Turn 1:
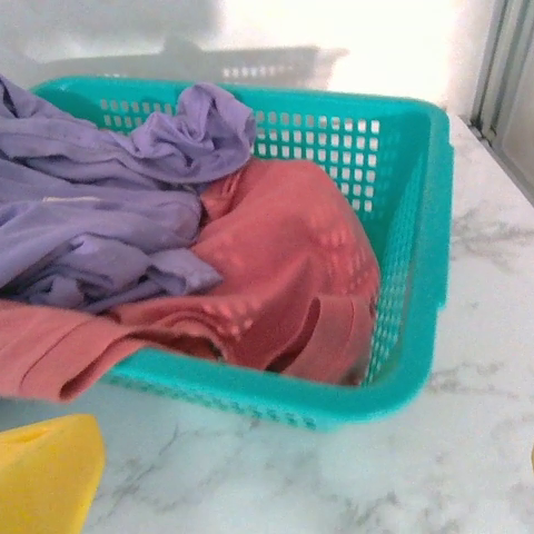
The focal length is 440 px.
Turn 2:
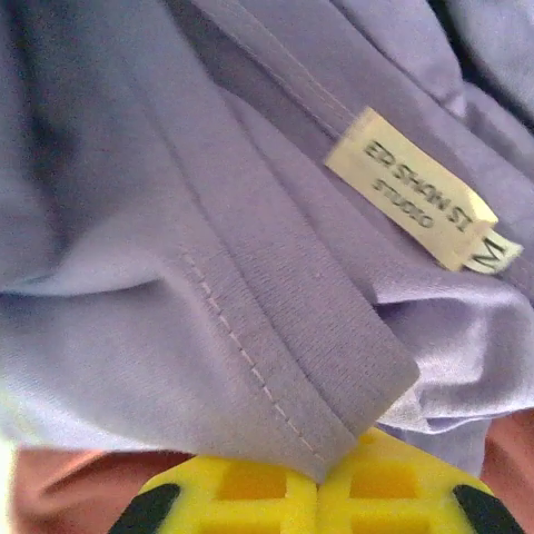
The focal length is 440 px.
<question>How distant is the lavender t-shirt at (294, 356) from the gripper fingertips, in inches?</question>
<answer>1.2 in.</answer>
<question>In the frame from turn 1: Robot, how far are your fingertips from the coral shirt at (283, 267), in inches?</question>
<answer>7.7 in.</answer>
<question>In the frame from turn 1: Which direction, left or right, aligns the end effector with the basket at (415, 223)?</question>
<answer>Right.</answer>
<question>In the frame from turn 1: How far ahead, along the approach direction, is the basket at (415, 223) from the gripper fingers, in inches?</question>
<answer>6.6 in.</answer>
